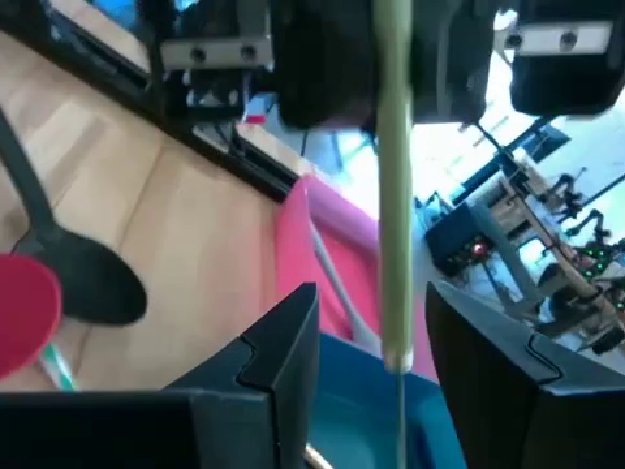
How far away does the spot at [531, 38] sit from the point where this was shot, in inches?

Roughly 5.9 in.

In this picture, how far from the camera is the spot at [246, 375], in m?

Roughly 0.062 m.

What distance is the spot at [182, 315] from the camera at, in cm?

Roughly 36.0 cm.

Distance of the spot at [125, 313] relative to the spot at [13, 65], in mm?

Roughly 292 mm.

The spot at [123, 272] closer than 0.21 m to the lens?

Nope.

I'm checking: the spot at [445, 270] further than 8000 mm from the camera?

Nope.

